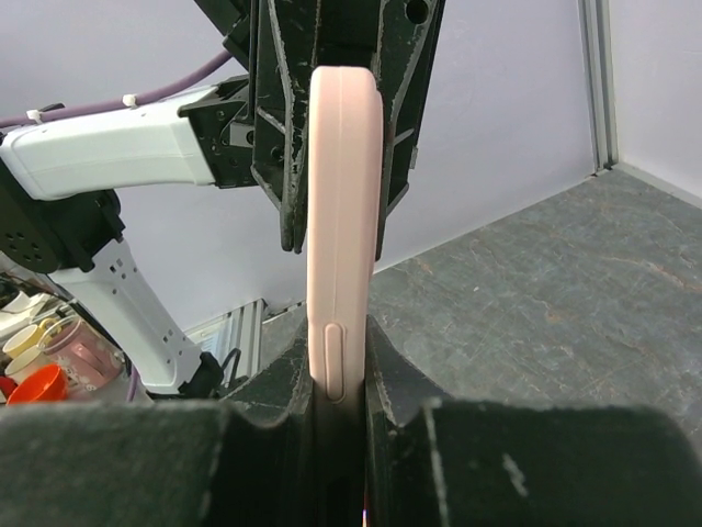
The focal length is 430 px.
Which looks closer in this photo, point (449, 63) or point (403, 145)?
point (403, 145)

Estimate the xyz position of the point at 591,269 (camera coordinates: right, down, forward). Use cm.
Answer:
(33.8, 0.7, 59.2)

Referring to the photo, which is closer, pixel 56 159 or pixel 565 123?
pixel 56 159

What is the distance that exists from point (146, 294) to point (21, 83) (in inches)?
15.96

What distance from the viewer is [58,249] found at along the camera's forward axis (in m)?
0.373

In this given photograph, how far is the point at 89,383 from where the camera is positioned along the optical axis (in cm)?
82.8

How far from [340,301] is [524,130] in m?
0.794

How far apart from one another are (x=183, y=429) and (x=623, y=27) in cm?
84.5

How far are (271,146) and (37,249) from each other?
31.7 centimetres

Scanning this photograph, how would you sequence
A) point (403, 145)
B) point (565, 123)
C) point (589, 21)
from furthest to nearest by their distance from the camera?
point (565, 123)
point (589, 21)
point (403, 145)

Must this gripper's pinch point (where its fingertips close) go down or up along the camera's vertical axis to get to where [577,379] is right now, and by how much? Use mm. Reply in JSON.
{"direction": "down", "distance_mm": 108}

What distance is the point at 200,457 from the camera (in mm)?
33

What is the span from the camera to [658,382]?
17.33 inches

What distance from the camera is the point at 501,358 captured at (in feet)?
1.769

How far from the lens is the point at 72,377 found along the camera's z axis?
82.3 cm

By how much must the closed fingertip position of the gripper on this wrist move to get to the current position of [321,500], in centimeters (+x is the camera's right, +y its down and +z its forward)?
(-0.4, 3.2, -5.3)

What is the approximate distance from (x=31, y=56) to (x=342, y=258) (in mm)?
731

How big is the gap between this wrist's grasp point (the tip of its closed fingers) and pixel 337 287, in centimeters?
6.6

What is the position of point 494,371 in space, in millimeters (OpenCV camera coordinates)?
(180, 133, 529)

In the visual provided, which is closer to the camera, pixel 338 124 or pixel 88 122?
pixel 338 124

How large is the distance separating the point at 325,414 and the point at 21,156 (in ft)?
1.186

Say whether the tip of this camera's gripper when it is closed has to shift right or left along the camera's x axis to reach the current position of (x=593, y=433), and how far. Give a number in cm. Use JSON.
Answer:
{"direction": "right", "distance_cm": 2.1}

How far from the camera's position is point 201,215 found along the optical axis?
775 mm

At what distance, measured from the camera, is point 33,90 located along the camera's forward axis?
0.613 metres

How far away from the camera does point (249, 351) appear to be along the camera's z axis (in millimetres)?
759

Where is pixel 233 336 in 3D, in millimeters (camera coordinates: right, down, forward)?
(-220, 137, 813)

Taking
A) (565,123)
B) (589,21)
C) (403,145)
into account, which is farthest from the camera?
(565,123)
